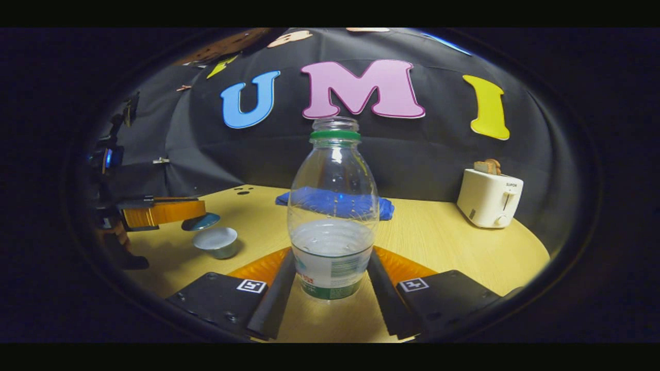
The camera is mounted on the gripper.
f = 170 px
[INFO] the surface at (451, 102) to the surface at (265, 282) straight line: 26.3 inches
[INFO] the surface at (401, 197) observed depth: 21.7 inches
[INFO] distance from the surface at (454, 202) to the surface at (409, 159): 10.2 inches
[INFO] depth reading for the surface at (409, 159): 19.5 inches
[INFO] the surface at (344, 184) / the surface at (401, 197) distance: 20.3 inches
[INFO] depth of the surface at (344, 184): 3.9 inches
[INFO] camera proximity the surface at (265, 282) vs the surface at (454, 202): The surface at (265, 282)
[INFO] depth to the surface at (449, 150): 17.3 inches
